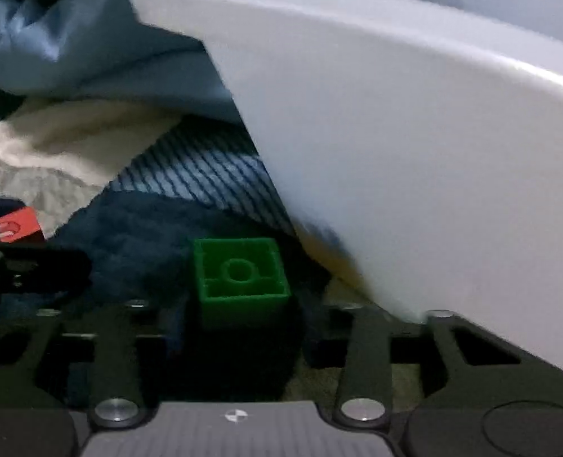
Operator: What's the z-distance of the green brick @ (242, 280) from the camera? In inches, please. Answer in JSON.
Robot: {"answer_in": 6.0}
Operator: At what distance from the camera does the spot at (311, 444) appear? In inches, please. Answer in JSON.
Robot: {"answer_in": 2.1}
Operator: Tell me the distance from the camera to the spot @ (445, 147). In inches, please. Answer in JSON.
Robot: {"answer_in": 2.6}
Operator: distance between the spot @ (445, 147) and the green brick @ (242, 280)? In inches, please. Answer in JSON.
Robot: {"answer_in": 4.0}
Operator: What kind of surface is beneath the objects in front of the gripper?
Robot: They are on soft fabric with dark blue, striped and pale areas.
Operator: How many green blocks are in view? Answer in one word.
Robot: One
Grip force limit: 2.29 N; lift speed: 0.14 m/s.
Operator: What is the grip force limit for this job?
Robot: The grip force limit is 2.29 N.
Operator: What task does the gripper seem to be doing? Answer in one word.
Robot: Grasping
